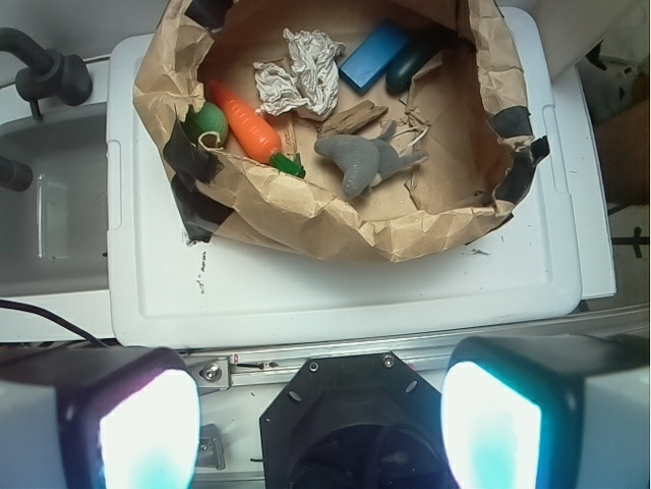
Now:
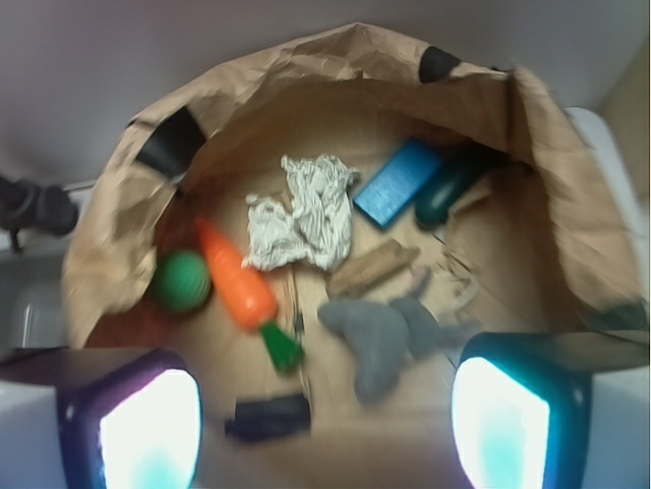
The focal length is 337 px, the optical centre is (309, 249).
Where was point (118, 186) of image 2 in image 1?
[176, 30]
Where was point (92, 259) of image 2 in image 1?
[158, 83]
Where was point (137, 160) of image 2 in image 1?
[186, 13]
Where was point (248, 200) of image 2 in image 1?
[255, 65]
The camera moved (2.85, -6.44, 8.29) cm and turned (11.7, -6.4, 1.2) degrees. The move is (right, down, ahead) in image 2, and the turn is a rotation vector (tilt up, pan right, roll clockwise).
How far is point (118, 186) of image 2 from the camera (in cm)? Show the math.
Match in image 1: (176, 30)
Lens distortion: too large to triangulate
Depth by eye ≈ 16.0 cm
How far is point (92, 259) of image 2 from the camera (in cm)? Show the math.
Match in image 1: (158, 83)
Lens distortion: too large to triangulate
Depth by eye ≈ 15.5 cm
